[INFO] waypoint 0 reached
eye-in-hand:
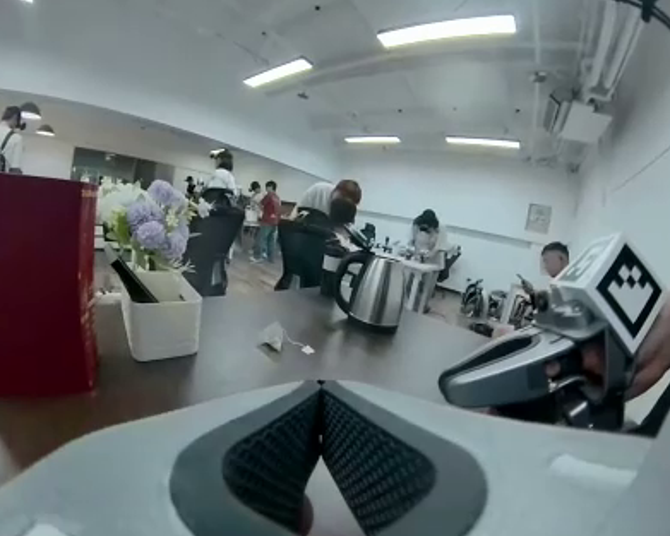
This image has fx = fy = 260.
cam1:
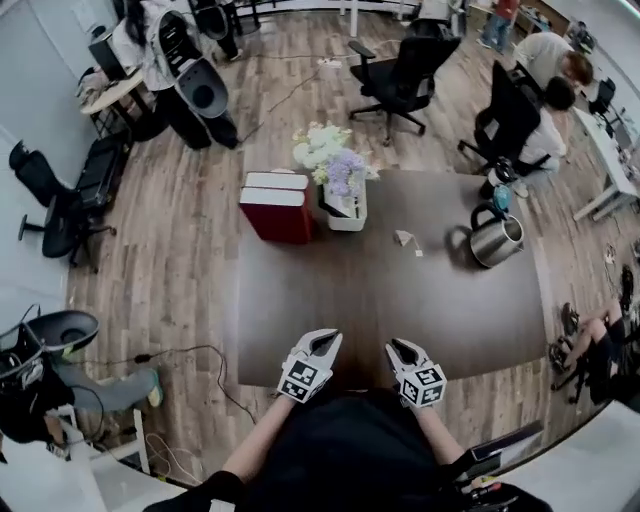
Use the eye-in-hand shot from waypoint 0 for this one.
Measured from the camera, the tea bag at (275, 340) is 52 cm away.
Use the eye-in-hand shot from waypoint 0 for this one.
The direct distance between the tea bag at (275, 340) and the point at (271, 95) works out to 529 cm.
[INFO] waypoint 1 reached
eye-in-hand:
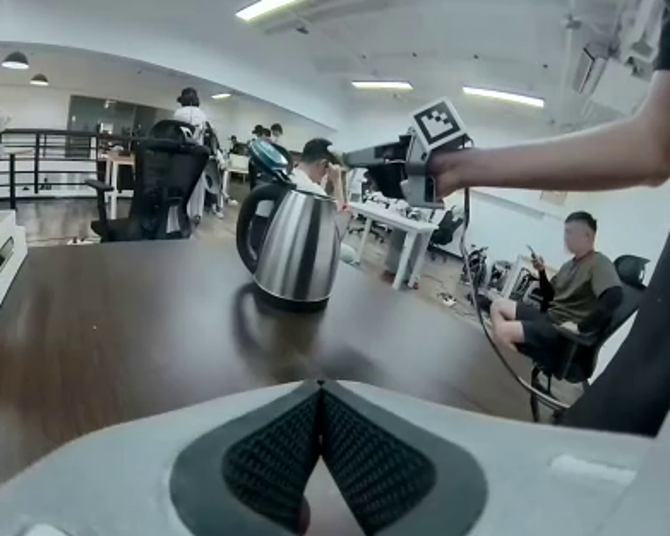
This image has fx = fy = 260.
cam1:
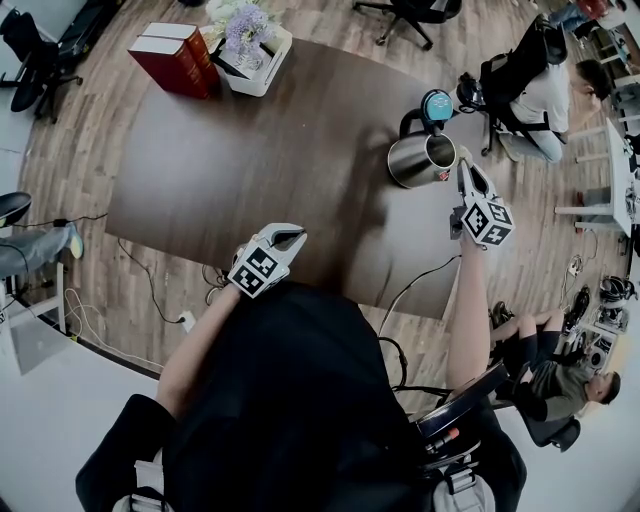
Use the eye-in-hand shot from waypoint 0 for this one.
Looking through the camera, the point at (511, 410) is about 20 cm away.
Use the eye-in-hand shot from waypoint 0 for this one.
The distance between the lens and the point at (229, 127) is 410 cm.
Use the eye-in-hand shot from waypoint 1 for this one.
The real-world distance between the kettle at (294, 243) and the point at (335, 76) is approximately 601 cm.
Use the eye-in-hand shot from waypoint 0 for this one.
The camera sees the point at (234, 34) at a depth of 277 cm.
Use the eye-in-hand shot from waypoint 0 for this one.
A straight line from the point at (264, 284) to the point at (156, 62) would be 371 cm long.
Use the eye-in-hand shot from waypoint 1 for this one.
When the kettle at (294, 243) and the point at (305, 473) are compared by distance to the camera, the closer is the point at (305, 473).
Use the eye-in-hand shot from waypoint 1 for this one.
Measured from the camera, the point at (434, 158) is 35 cm away.
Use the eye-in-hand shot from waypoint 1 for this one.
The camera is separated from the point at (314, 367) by 34 cm.
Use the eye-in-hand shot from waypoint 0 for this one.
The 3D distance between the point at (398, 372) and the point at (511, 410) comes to 32 cm.
